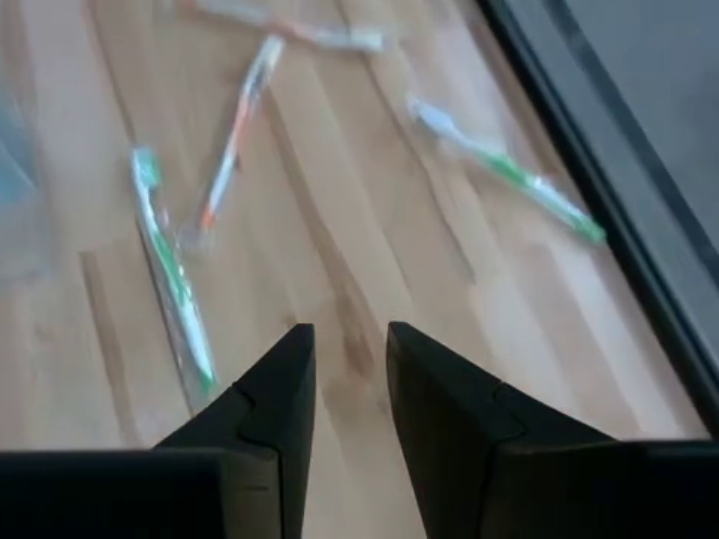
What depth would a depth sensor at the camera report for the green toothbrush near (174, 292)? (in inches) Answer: Around 13.0 inches.
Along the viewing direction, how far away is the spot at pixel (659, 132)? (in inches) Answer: Approximately 66.7 inches.
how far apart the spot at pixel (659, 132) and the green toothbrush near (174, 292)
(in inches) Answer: About 71.7 inches.
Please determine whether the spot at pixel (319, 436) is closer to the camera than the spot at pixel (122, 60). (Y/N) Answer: Y
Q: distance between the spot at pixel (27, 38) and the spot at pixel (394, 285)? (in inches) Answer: Around 13.9 inches, point to point.
